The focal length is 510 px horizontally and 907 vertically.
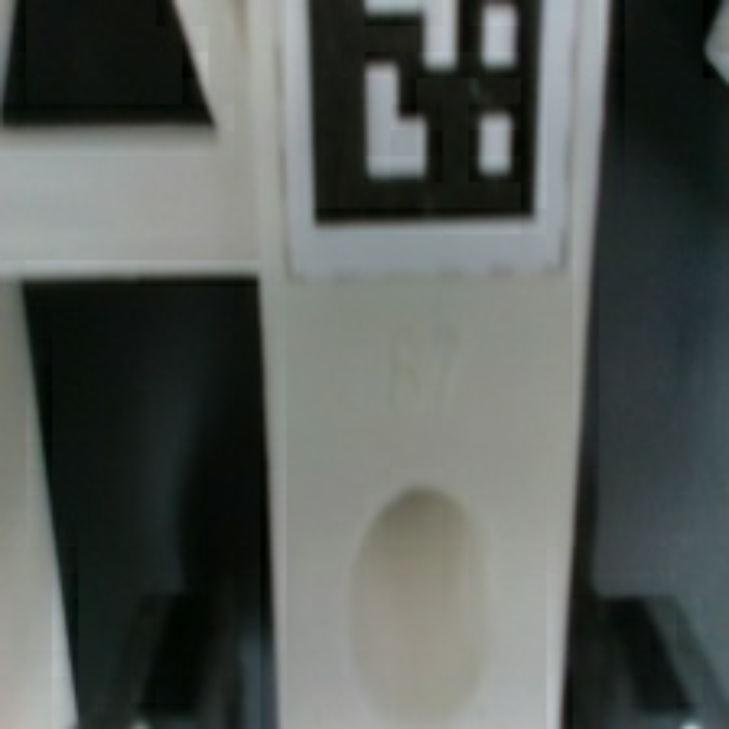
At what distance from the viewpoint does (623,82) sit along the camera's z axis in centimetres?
7.3

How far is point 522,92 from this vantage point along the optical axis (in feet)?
0.149

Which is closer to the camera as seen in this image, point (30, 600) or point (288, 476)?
point (288, 476)

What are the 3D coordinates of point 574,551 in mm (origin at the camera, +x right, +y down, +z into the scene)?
(34, 18, 86)

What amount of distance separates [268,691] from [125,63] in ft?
0.195

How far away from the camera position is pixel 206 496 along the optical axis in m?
0.082

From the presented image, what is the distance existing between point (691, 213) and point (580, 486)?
1.12 inches

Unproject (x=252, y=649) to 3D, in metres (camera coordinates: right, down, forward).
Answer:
(-0.020, 0.027, 0.086)

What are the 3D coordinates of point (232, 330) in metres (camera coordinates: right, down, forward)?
(-0.021, -0.002, 0.077)

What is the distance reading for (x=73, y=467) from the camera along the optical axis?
80mm

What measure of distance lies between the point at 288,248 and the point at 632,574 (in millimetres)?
71

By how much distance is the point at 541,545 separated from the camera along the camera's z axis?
0.053 metres

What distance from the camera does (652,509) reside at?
86 millimetres

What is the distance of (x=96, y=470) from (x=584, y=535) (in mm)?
79

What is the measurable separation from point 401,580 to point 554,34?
0.038 meters

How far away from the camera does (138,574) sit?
8.4 centimetres

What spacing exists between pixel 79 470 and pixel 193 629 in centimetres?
2.6

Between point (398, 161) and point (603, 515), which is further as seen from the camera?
point (603, 515)

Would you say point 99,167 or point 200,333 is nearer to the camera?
point 99,167

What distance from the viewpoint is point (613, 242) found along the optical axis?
7.7cm

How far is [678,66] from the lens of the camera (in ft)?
0.240
